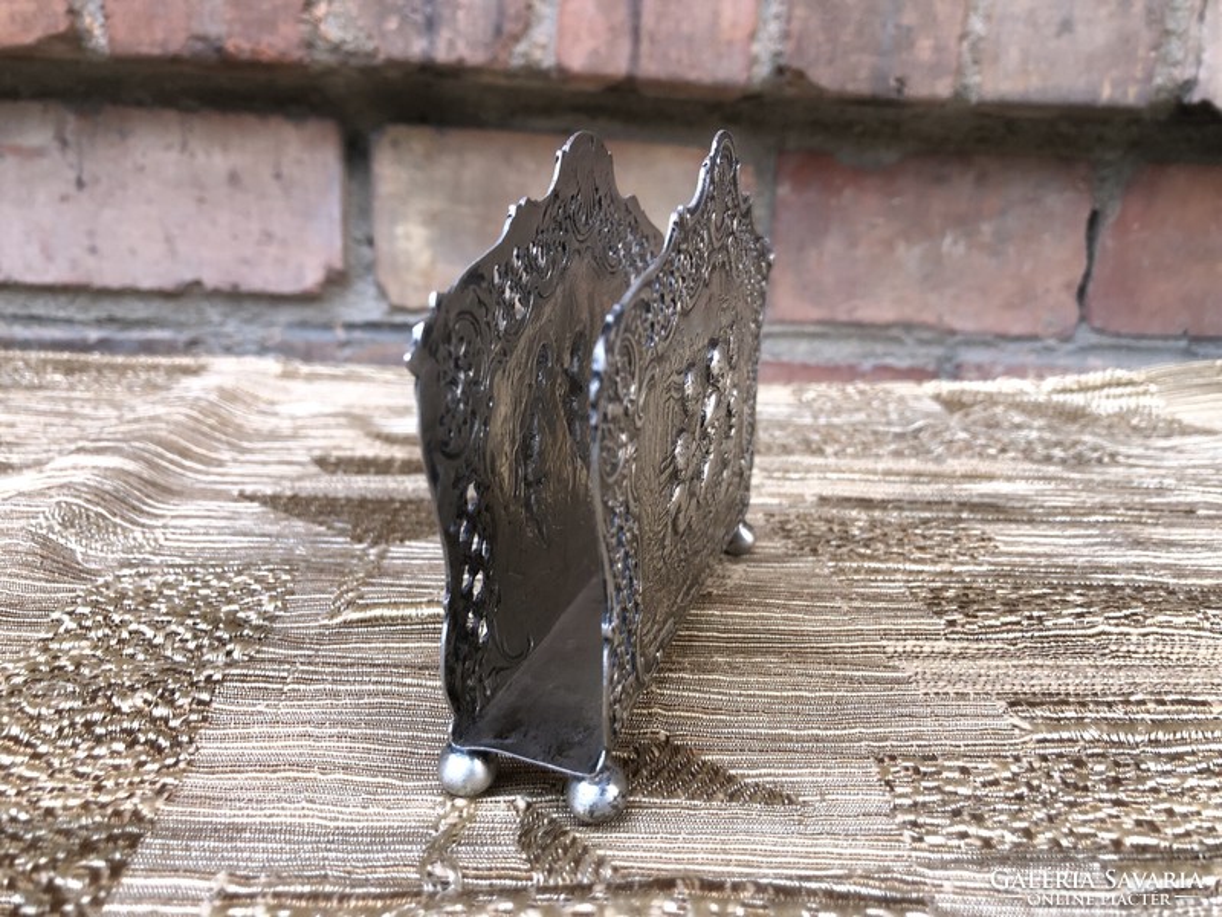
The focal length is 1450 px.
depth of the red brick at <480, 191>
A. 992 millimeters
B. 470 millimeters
B. 470 millimeters
